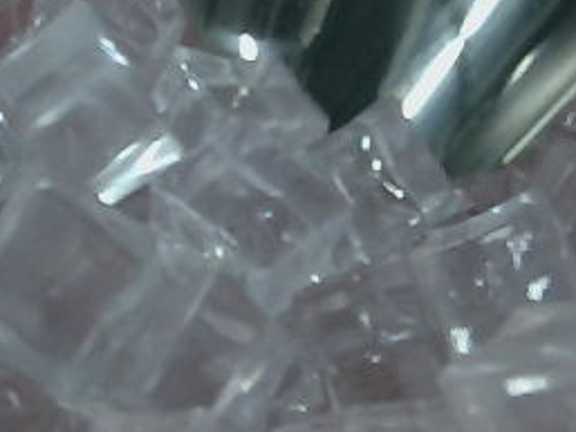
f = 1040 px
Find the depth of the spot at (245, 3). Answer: Roughly 19.8cm
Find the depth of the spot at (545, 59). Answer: Roughly 17.9cm
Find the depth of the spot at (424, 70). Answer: Roughly 18.4cm
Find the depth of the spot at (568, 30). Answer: Roughly 17.8cm
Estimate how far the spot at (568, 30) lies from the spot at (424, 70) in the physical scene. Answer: Roughly 2.5cm
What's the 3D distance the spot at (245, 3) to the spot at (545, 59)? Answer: Roughly 5.7cm
